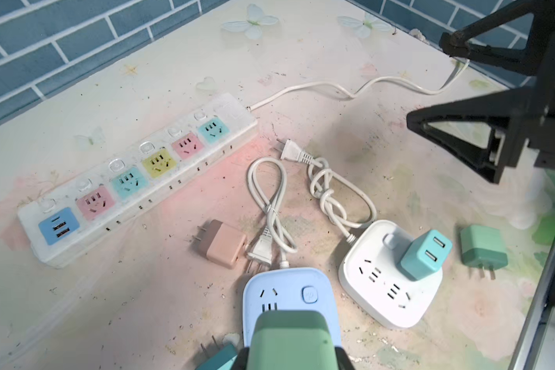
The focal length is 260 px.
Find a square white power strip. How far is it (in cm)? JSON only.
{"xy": [80, 212], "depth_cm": 30.2}
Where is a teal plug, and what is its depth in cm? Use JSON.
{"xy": [426, 254], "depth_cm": 26.1}
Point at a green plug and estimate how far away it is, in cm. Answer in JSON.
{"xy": [483, 246], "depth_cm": 32.4}
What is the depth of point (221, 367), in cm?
25.0
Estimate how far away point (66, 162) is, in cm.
36.1
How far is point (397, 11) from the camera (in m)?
0.598
